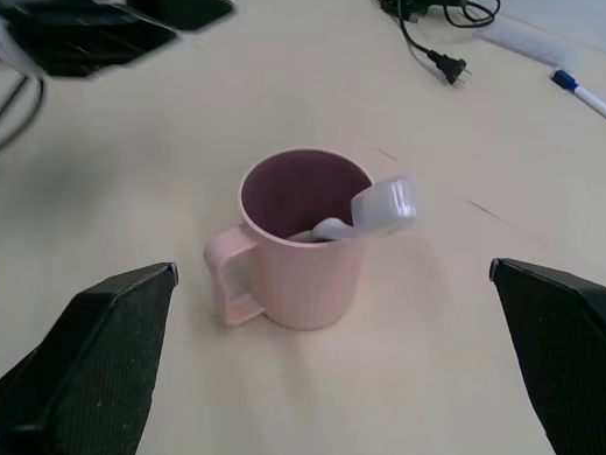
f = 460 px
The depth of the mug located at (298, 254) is 25.4 centimetres.
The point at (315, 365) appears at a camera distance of 29.3 centimetres.
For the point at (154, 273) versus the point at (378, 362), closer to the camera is the point at (154, 273).
